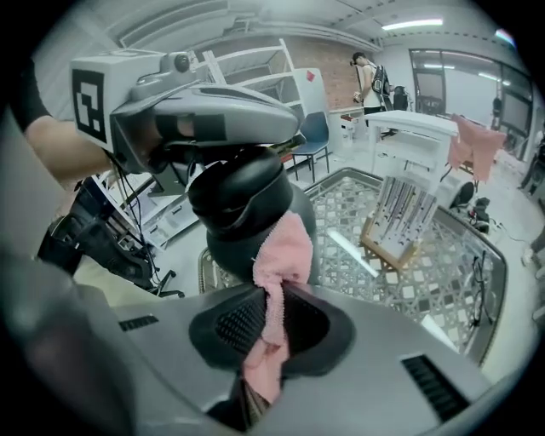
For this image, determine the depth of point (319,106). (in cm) Somewhere near 157.7 cm.
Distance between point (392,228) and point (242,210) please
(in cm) Straight line: 23.4 cm.
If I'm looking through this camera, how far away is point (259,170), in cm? 8.8 cm from the camera.
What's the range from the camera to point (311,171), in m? I'd say 1.877 m.
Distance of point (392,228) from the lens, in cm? Estimated at 17.1 cm.
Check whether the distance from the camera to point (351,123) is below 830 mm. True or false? False
